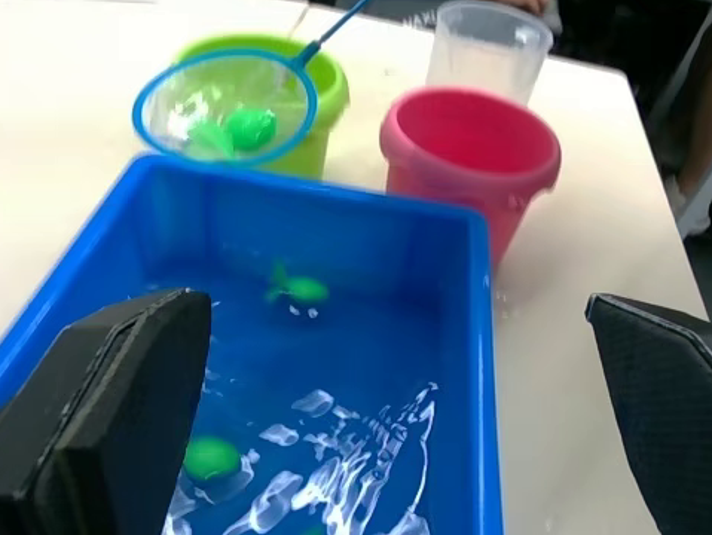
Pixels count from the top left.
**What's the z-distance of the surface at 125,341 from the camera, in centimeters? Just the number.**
7

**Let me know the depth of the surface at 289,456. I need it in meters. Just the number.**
0.26

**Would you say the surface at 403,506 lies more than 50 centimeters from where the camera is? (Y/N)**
N.

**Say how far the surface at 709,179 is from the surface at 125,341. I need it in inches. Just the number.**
50

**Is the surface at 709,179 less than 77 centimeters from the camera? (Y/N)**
N.

